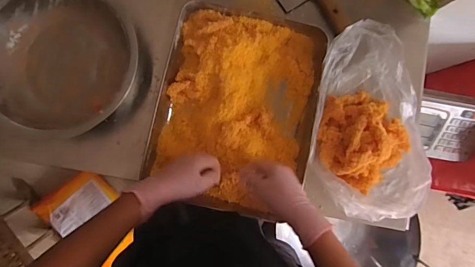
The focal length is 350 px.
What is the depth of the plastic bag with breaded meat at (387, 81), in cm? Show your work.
Opposite edges: (388, 25), (358, 220)
Real size ≈ 34.9 cm
Apparent size = √((388 − 358)² + (220 − 25)²) = 197 px
Depth = focal length × real size ÷ apparent size = 350 × 34.9 ÷ 197 = 62.0 cm
